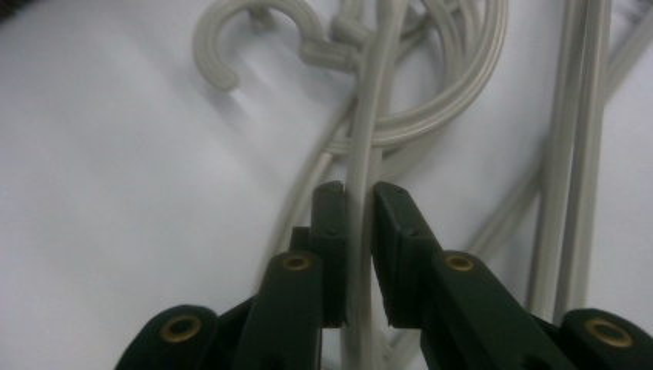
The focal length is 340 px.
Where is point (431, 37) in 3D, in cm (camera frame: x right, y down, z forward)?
(5.9, -8.2, 18.6)

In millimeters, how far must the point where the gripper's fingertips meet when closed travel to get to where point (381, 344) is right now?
71

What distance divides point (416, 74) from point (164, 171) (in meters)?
0.144

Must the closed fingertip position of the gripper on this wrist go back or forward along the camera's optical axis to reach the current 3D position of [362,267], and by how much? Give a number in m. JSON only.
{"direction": "back", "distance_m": 0.019}

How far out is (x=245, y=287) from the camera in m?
0.161

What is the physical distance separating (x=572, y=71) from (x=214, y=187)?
0.647 ft

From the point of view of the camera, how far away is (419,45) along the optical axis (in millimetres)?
185

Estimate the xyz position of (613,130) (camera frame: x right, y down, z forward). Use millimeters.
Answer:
(149, -28, 172)

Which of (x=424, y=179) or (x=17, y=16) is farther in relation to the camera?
(x=17, y=16)

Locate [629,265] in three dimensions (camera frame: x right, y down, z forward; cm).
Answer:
(14.4, 3.8, 15.8)

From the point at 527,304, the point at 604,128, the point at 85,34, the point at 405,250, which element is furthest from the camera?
the point at 85,34

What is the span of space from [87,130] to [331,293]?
17.7cm

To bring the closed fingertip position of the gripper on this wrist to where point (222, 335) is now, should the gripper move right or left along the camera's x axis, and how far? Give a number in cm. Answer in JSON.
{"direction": "left", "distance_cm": 2.7}

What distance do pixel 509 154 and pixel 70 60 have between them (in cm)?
24.8

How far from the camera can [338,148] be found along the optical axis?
0.169 metres

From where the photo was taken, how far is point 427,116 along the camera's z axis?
0.497 feet

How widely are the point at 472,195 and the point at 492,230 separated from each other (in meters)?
0.019

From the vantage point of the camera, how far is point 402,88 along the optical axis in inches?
7.08

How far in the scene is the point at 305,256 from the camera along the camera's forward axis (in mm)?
73

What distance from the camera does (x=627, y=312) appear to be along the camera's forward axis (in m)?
0.153

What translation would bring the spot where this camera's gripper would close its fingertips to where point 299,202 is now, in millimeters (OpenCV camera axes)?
(-22, 2, 54)

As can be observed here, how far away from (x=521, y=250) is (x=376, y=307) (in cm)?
7.6

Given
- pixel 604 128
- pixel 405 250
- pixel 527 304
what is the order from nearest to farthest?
pixel 405 250 → pixel 527 304 → pixel 604 128

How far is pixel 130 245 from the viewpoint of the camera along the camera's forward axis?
0.168 meters

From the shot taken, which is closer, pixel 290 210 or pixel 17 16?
pixel 290 210

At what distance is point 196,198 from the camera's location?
17.2 centimetres

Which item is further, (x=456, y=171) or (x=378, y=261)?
(x=456, y=171)
